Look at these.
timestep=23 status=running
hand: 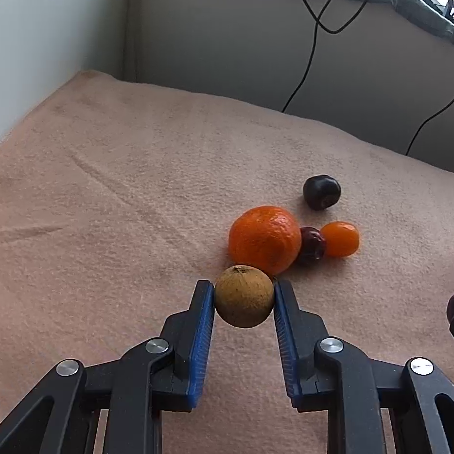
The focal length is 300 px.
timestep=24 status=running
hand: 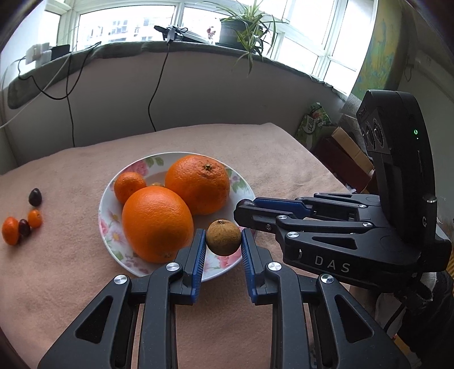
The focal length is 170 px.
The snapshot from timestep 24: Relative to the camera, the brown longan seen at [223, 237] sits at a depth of 4.3 inches.
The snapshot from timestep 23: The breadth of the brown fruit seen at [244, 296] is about 0.9 inches.
